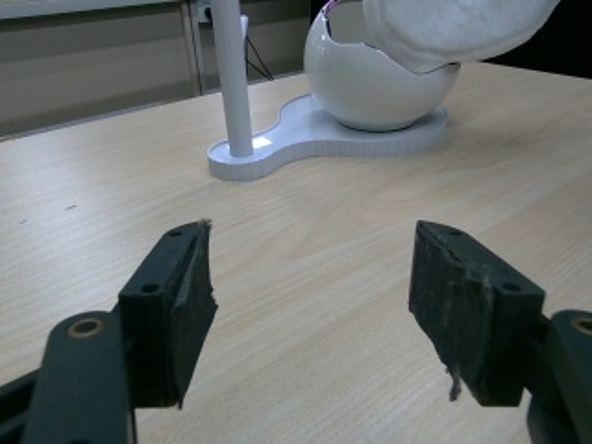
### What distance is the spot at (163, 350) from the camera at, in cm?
7.0 cm

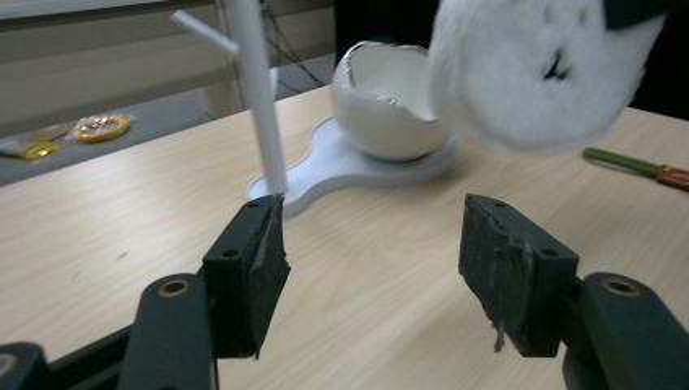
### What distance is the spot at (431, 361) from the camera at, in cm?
20.4 cm

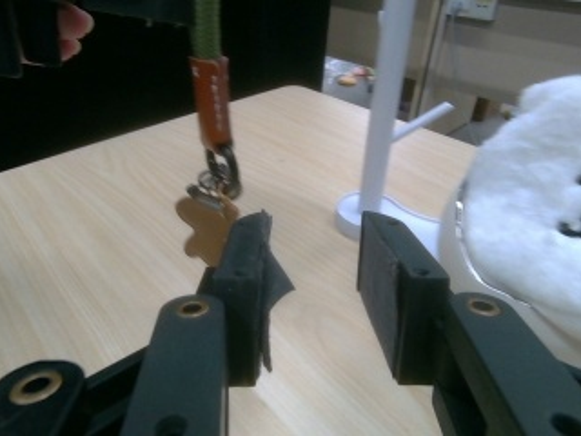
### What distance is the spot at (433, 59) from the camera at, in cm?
173.2 cm

